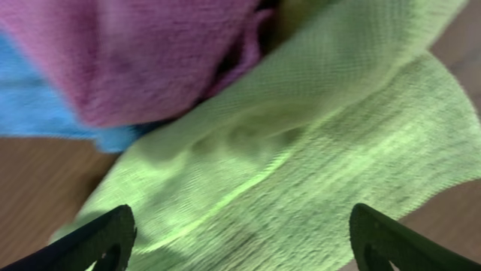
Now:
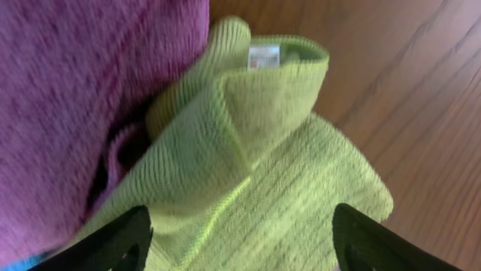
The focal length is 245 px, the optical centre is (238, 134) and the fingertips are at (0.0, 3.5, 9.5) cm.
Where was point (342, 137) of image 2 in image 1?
[456, 81]
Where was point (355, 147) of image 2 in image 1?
[466, 95]
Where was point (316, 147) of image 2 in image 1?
[424, 85]
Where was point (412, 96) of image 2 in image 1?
out of view
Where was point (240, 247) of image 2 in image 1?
[316, 172]
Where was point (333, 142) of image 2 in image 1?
[445, 85]
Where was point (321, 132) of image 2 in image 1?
[435, 71]
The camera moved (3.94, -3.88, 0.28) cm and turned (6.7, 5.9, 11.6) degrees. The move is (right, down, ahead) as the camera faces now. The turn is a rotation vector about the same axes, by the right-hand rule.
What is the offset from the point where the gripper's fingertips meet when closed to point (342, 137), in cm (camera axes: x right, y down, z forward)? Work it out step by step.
Same point in image 1: (456, 81)
Lens distortion: small
Corrected for the turn = (456, 81) rotated by (-6.7, -5.9, -11.6) degrees = (399, 77)
Disparity in y = 77 - 137 = -60 px
Pixels from centre = 77 - 134 = -57 px
Depth = (focal length * move down - pixels from centre * move ahead) / disparity = (245 * (-3.88) - (-57) * 0.28) / (-60) = (-950.6 - (-15.96)) / (-60) = -934.64 / (-60) = 15.6 cm
Right of the camera = (x - centre x) * depth / focal length = (342 - 238) * 15.6 / 245 = 6.6 cm
Down from the camera = (y - centre y) * depth / focal length = (137 - 134) * 15.6 / 245 = 0.2 cm
Offset = (right, down, depth) - fingertips = (6.6, 0.2, 15.6) - (0.0, 3.5, 9.5) = (6.6, -3.3, 6.1) cm
Would closing now pinch that exact spot? no
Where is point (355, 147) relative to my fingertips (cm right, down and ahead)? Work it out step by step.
Same point in image 1: (466, 95)
Lens distortion: small
Corrected for the turn = (466, 95) rotated by (-6.7, -5.9, -11.6) degrees = (411, 88)
Disparity in y = 88 - 147 = -59 px
Pixels from centre = 88 - 134 = -46 px
Depth = (focal length * move down - pixels from centre * move ahead) / disparity = (245 * (-3.88) - (-46) * 0.28) / (-59) = (-950.6 - (-12.88)) / (-59) = -937.72 / (-59) = 15.9 cm
Right of the camera = (x - centre x) * depth / focal length = (355 - 238) * 15.9 / 245 = 7.6 cm
Down from the camera = (y - centre y) * depth / focal length = (147 - 134) * 15.9 / 245 = 0.8 cm
Offset = (right, down, depth) - fingertips = (7.6, 0.8, 15.9) - (0.0, 3.5, 9.5) = (7.6, -2.7, 6.4) cm
Would closing now pinch that exact spot? no
